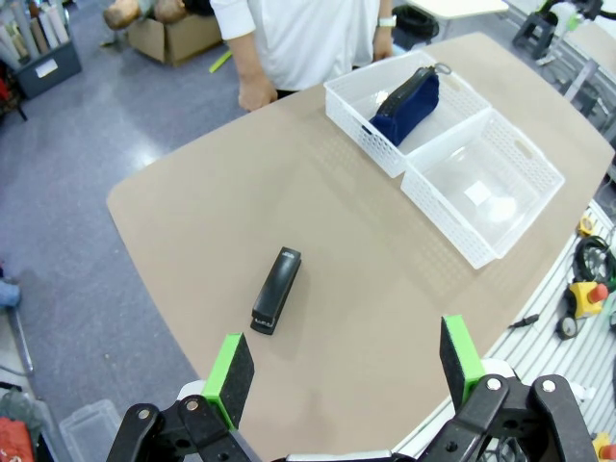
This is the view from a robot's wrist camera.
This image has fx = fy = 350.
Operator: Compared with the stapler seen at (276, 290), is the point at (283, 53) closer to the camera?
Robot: no
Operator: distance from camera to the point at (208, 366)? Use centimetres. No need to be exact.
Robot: 44
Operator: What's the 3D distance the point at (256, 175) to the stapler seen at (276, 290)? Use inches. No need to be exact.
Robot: 9
